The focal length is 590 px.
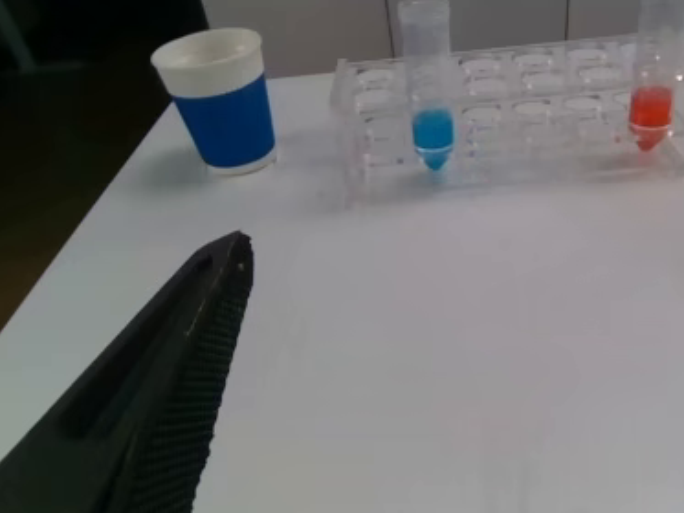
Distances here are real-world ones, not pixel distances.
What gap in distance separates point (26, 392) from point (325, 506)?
185 mm

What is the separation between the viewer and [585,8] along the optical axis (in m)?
1.234

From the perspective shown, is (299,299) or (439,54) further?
(439,54)

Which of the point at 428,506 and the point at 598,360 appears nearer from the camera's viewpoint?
the point at 428,506

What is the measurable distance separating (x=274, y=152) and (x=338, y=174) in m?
0.068

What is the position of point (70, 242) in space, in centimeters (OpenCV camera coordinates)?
(-18.8, -0.9, 44.6)

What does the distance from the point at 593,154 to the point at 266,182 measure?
0.240 metres

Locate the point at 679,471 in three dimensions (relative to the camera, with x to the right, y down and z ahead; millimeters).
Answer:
(137, 88, 221)

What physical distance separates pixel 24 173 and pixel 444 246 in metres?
2.374

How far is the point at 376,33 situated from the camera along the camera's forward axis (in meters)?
1.358

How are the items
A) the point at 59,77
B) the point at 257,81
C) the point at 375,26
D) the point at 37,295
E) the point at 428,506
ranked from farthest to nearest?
the point at 59,77 → the point at 375,26 → the point at 257,81 → the point at 37,295 → the point at 428,506

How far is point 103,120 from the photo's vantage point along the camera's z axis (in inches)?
104.19

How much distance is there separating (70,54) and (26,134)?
3.113ft

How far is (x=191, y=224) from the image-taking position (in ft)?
1.440

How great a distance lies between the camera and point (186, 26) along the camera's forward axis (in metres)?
3.225

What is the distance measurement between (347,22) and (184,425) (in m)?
1.327

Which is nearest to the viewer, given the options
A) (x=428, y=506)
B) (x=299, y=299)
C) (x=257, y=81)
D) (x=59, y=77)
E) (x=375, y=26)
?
(x=428, y=506)

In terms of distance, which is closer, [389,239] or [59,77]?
[389,239]

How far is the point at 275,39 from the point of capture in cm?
123.9

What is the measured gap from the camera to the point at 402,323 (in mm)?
320

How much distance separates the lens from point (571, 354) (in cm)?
27.9

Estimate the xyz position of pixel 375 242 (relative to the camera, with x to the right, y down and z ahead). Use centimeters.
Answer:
(2.2, -0.9, 38.1)

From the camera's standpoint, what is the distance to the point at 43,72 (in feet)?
10.551
